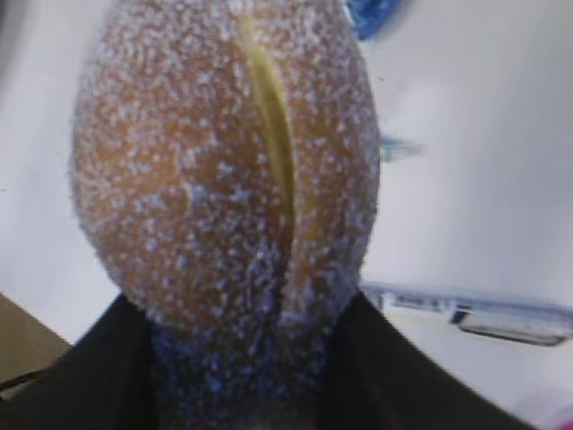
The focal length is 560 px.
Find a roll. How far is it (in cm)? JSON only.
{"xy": [225, 155], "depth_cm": 8.3}
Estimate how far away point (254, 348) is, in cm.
8.5
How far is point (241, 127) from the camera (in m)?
0.084
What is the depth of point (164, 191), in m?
0.083
